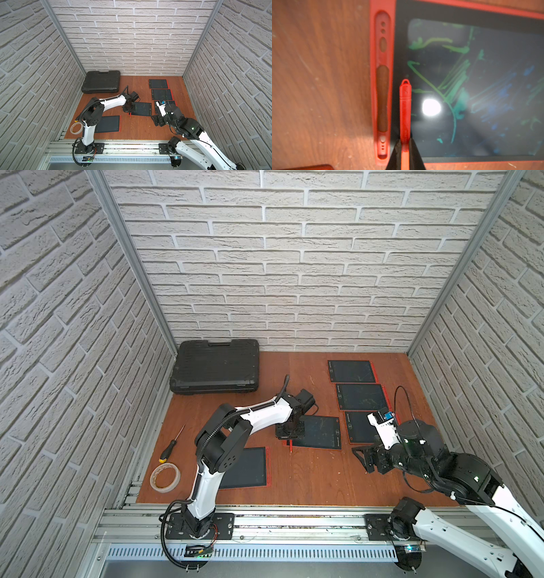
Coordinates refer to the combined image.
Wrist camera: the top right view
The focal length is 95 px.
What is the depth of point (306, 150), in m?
0.10
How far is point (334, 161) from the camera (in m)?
0.11
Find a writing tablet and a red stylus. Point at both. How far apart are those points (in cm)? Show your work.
Writing tablet: at (492, 66), depth ≈ 7.5 cm
Red stylus: at (405, 105), depth ≈ 7.8 cm
Gap in the image plane ≈ 7.5 cm
Depth gap = 7.8 - 7.5 = 0.3 cm
Total distance = √(gap in the image plane² + depth gap²) = √(7.5² + 0.3²) = 7.5 cm
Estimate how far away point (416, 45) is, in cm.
6.6
